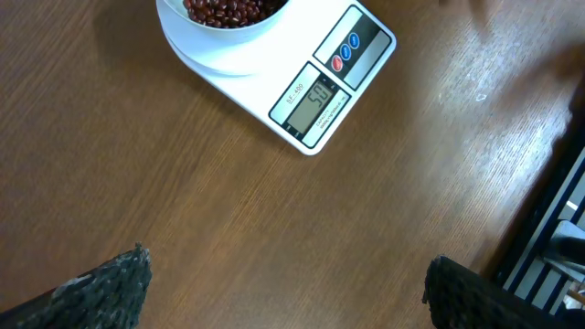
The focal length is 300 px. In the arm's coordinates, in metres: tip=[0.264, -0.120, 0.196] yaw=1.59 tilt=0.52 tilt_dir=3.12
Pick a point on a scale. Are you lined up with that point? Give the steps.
Scale: at (320, 87)
Where the gripper would land: (286, 210)
Offset right in the image ≈ 0.031 m
Offset up in the image ≈ 0.121 m
Image right, in the arm's axes = (cos(yaw), sin(yaw)) = (cos(1.59), sin(1.59)) = (-0.019, 1.000)
Image up, in the arm's axes = (-sin(yaw), cos(yaw)) = (-1.000, -0.019)
Move = offset right · image right + offset up · image up = 0.031 · (-0.019, 1.000) + 0.121 · (-1.000, -0.019) = (-0.122, 0.029) m
Target = tip + move = (0.264, -0.120) + (-0.122, 0.029) = (0.142, -0.091) m
Length of the move = √((-0.122)² + 0.029²) = 0.125 m
Lined up (within 0.02 m)? 0.125 ≥ 0.02, so no
